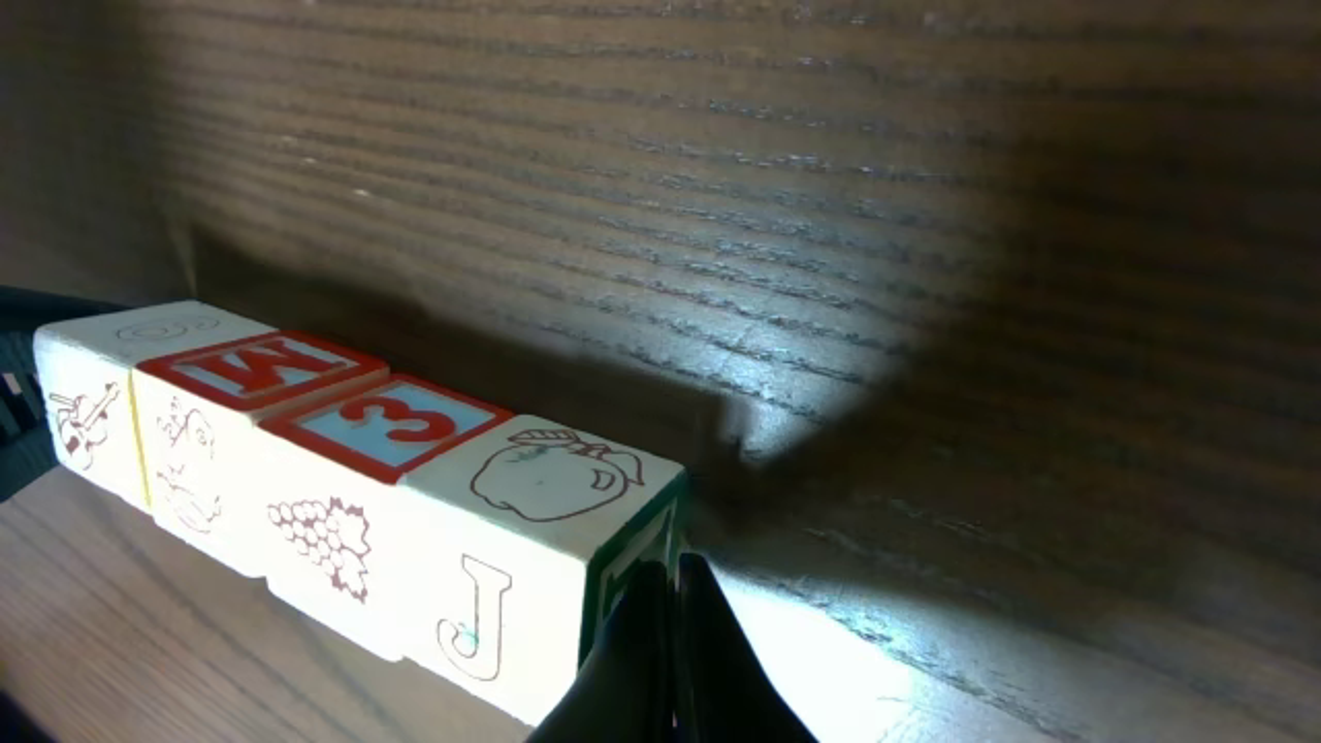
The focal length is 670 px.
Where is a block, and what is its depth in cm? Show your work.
Pixel: (89, 349)
Edges: (64, 464), (172, 303)
Size in pixels = sqrt((172 - 64)**2 + (464 - 303)**2) = 194 px
Actual size ~ 3.6 cm
Distance = focal length * actual size / size in pixels = 670 * 3.6 / 194 = 12.4 cm
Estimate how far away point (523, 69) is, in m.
0.095
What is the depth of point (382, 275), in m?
0.119
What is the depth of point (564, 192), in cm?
9.8
